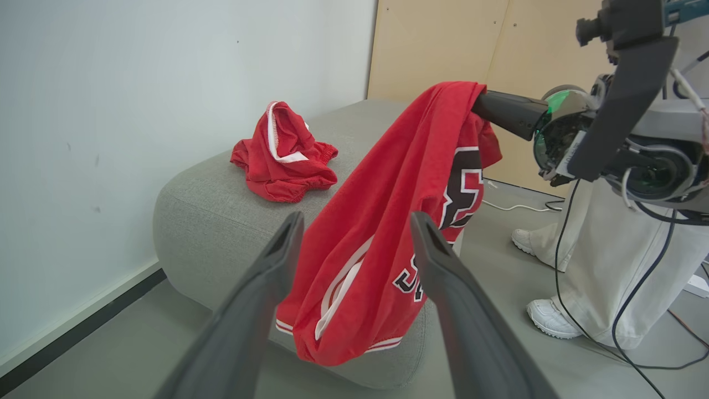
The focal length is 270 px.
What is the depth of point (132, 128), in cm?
50.0
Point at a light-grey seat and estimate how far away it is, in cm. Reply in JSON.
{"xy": [215, 222], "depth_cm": 42.3}
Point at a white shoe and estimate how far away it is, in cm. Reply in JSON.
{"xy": [547, 317], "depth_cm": 66.5}
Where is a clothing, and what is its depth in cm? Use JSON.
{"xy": [348, 311], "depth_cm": 24.7}
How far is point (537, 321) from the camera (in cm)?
67.4
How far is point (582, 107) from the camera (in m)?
0.173
